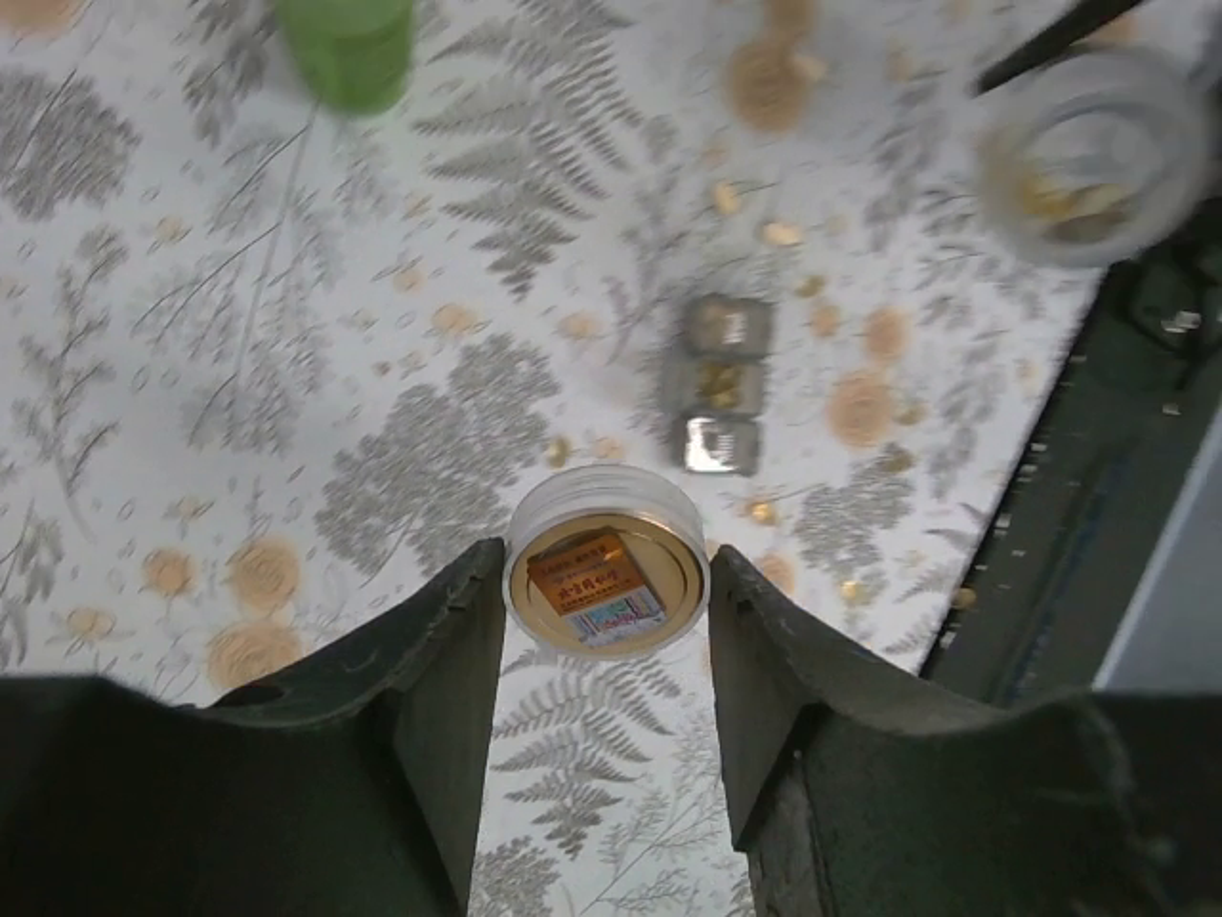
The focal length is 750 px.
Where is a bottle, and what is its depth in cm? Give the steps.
Location: (350, 46)
Edge pixels: (294, 57), (409, 57)
Apparent size = 409 - 294 = 115 px
True size: about 4.1 cm
Depth = focal length * true size / apparent size = 750 * 4.1 / 115 = 26.7 cm
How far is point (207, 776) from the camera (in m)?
0.046
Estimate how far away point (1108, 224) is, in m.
0.219
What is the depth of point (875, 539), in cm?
41.6
